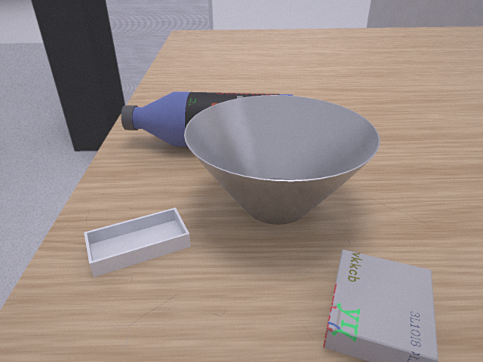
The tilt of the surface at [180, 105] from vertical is 52 deg.
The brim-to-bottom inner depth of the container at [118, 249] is 1.2 centimetres.
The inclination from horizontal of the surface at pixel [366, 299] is 0 deg.
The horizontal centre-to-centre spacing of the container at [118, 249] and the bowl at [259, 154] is 13.0 centimetres.
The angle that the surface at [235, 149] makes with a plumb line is 33 deg.
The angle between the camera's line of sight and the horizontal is 33 deg.
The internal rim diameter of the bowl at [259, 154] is 15.7 centimetres.
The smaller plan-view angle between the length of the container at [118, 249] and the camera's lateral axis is 25 deg.
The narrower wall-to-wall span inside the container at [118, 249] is 3.4 centimetres.
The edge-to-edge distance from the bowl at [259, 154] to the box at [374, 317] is 4.1 centimetres.
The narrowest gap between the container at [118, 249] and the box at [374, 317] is 11.8 centimetres.
